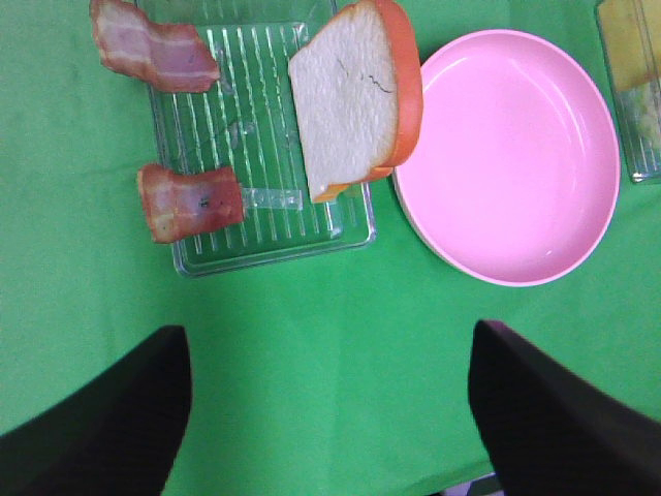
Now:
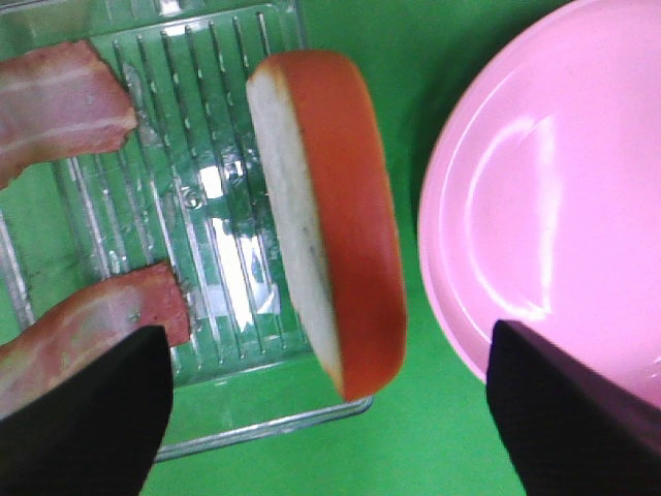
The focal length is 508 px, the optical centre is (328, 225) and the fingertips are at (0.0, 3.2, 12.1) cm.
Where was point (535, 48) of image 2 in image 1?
[451, 59]
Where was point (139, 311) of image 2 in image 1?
[209, 199]
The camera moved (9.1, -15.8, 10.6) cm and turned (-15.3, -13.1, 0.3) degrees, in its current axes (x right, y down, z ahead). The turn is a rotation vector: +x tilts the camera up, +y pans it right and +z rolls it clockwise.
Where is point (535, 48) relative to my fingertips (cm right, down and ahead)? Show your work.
Match in image 1: (451, 59)
Lens distortion: small
With the camera's turn undone = (451, 59) rotated by (15.3, 13.1, -0.3) degrees = (613, -138)
Disparity in y = -138 - 48 = -186 px
Pixels from centre = -138 - 225 = -363 px
Depth = (focal length · move down - pixels from centre · move ahead) / disparity = (508 · (-15.8) - (-363) · 10.6) / (-186) = (-8026.4 - (-3847.8)) / (-186) = -4178.6 / (-186) = 22.5 cm
Right of the camera = (x - centre x) · depth / focal length = (535 - 328) · 22.5 / 508 = 9.2 cm
Down from the camera = (y - centre y) · depth / focal length = (48 - 225) · 22.5 / 508 = -7.8 cm
Offset = (right, down, depth) - fingertips = (9.2, -7.8, 22.5) - (0.0, 3.2, 12.1) = (9.2, -11.0, 10.4) cm
Between the fingers? no
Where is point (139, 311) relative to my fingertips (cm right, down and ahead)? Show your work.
Match in image 1: (209, 199)
Lens distortion: small
With the camera's turn undone = (209, 199) rotated by (15.3, 13.1, -0.3) degrees = (325, 60)
Disparity in y = 60 - 311 = -251 px
Pixels from centre = 60 - 225 = -165 px
Depth = (focal length · move down - pixels from centre · move ahead) / disparity = (508 · (-15.8) - (-165) · 10.6) / (-251) = (-8026.4 - (-1749)) / (-251) = -6277.4 / (-251) = 25.0 cm
Right of the camera = (x - centre x) · depth / focal length = (139 - 328) · 25.0 / 508 = -9.3 cm
Down from the camera = (y - centre y) · depth / focal length = (311 - 225) · 25.0 / 508 = 4.2 cm
Offset = (right, down, depth) - fingertips = (-9.3, 4.2, 25.0) - (0.0, 3.2, 12.1) = (-9.3, 1.0, 12.9) cm
Between the fingers? no
